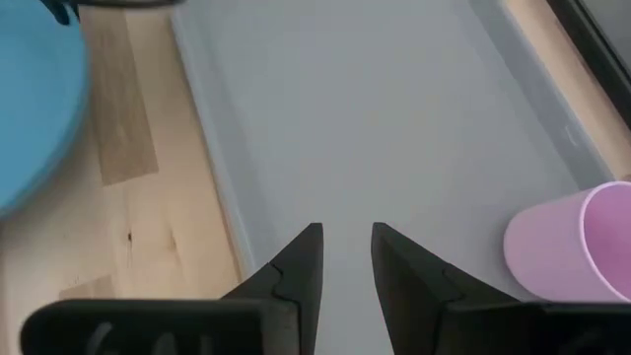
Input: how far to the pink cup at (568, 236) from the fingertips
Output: Approx. 20 cm.
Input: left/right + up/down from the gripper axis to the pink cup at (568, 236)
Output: Right by 16 cm and down by 6 cm.
